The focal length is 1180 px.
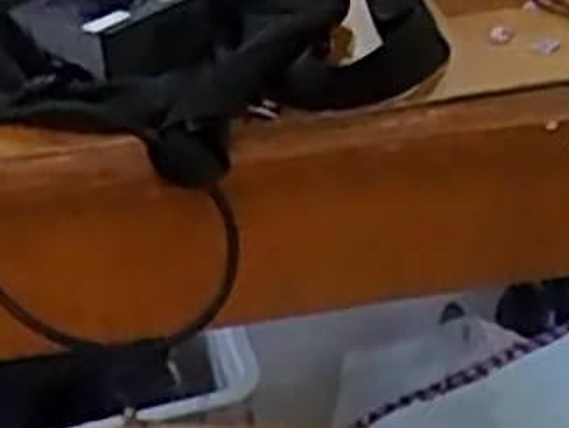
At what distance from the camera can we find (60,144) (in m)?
0.54

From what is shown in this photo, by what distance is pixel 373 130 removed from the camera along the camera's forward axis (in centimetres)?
53.4

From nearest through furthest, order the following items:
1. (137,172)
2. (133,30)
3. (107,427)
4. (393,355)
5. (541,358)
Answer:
(137,172)
(133,30)
(107,427)
(541,358)
(393,355)

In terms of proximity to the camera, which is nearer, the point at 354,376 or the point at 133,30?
the point at 133,30

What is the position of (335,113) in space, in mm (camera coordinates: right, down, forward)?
(23, -46, 538)

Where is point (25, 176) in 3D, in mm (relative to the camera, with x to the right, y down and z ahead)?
(-116, -17, 542)

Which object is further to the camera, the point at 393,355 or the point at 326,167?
the point at 393,355

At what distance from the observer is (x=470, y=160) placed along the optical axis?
0.54 meters

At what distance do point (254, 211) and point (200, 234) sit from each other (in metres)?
0.04

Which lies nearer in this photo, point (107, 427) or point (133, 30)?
point (133, 30)

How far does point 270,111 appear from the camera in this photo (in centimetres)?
53.6

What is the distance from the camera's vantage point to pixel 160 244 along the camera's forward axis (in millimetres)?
534

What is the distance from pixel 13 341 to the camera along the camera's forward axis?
59.4 centimetres

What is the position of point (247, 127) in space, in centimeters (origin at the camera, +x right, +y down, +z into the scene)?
(-1.6, -3.9, 53.5)

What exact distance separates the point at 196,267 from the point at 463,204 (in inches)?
5.12

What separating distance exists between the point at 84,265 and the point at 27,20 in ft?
0.43

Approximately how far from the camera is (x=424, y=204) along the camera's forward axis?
55.4 centimetres

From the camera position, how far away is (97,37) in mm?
562

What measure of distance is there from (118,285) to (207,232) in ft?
0.19

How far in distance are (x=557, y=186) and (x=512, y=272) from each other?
0.190 feet

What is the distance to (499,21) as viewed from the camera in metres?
0.60

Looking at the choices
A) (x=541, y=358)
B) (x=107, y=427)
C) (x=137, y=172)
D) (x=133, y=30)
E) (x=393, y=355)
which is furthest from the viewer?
(x=393, y=355)

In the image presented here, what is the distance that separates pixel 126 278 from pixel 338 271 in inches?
4.04
